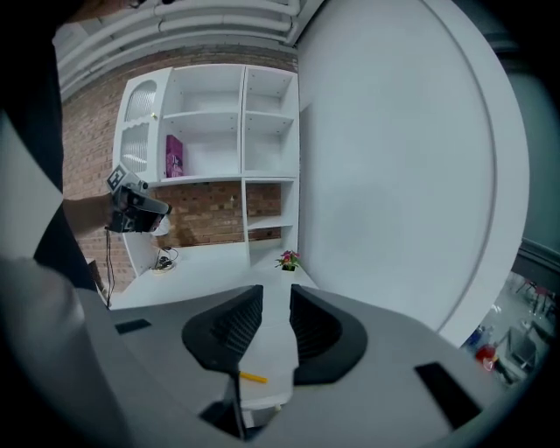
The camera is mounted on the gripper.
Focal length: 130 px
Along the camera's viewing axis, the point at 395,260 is 0.376 meters out.
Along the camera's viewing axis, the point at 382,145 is 0.381 meters out.
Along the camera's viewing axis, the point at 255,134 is 0.792 meters out.
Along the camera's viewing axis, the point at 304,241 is 1.017 meters out.
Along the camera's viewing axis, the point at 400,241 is 0.363 meters out.
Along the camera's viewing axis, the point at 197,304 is 0.062 meters out.
